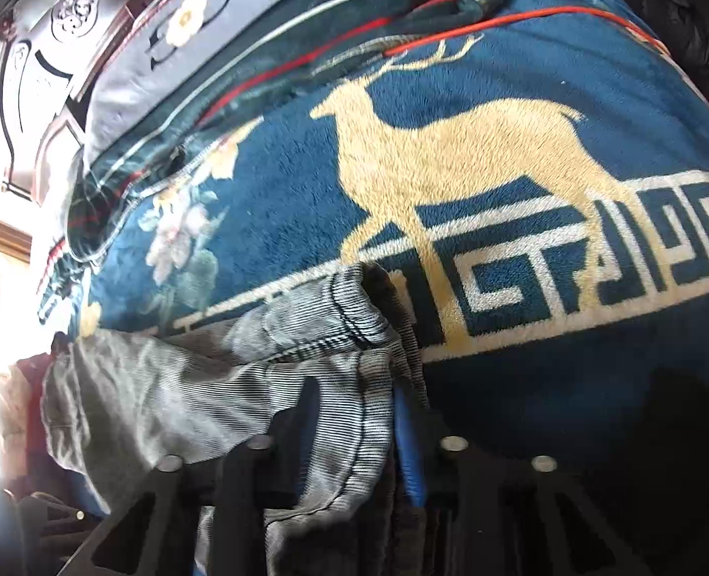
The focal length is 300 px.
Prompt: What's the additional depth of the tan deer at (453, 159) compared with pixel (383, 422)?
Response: 3.5 centimeters

